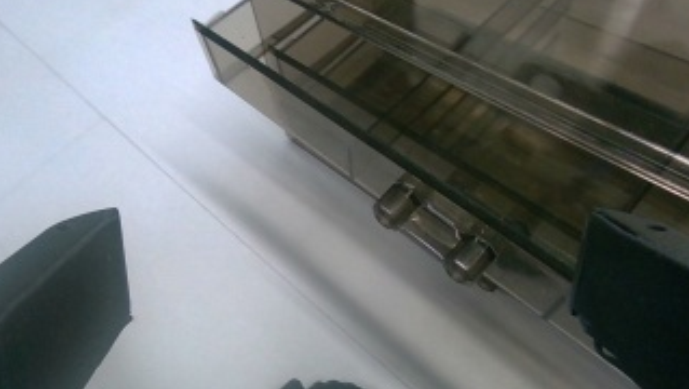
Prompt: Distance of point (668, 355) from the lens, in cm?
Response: Roughly 7.6 cm

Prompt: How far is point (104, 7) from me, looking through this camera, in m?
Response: Roughly 0.342 m

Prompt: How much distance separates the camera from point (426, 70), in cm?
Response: Roughly 14.5 cm

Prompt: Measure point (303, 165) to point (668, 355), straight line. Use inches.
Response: Roughly 7.7 in

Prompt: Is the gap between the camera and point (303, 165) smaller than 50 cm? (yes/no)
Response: Yes

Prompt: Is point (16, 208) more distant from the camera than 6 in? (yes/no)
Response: Yes

